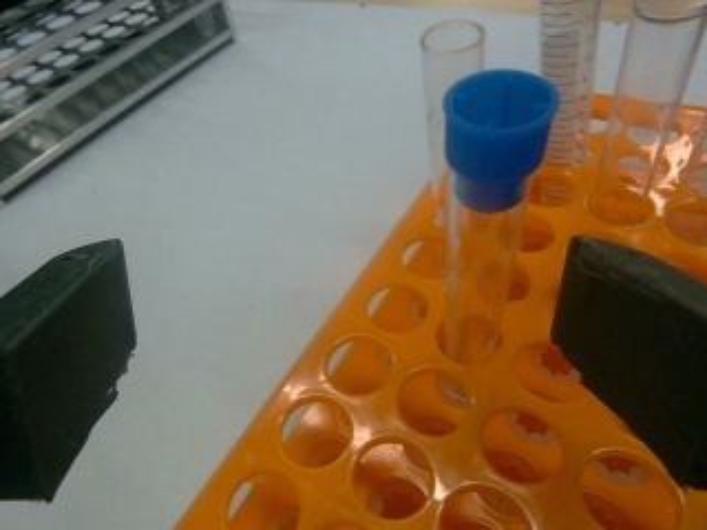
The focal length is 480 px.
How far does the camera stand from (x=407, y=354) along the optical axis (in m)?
0.136

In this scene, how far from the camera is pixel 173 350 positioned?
207 millimetres

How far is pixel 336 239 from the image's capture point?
238 millimetres

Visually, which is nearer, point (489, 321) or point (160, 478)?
point (489, 321)

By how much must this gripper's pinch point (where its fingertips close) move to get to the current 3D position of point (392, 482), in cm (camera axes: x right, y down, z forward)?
(1.1, 4.7, 0.6)

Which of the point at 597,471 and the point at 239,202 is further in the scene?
the point at 239,202

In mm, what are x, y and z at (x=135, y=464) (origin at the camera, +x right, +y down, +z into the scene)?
(-82, 76, 174)

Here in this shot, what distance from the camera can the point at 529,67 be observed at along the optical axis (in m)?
0.318

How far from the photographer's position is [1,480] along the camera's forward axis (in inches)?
2.45

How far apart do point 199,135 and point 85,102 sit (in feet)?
0.297

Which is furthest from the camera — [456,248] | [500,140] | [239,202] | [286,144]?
[286,144]

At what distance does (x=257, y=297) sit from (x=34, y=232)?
0.534 ft

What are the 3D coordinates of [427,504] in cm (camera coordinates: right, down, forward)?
(1.7, 5.4, 11.1)

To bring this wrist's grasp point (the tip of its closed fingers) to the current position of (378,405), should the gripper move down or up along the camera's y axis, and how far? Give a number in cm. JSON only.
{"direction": "down", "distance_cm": 3.0}

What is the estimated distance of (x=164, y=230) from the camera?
0.857 ft

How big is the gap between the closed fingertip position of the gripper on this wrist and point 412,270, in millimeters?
51

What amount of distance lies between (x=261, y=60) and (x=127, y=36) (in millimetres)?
102

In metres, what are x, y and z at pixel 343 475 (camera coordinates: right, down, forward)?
(-0.003, 0.051, 0.116)

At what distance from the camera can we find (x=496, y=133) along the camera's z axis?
2.79 inches

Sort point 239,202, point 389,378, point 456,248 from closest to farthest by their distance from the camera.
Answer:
point 456,248 < point 389,378 < point 239,202

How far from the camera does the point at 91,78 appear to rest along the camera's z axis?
0.319 m

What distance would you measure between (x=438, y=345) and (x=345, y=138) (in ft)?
0.614

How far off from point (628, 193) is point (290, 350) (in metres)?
0.134

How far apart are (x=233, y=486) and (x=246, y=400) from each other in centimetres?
7.1

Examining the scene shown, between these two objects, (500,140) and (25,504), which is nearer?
(500,140)

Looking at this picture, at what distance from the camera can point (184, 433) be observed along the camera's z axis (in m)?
0.180

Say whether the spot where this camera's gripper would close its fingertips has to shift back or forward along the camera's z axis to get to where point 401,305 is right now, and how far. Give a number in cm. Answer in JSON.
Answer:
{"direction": "forward", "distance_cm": 3.8}
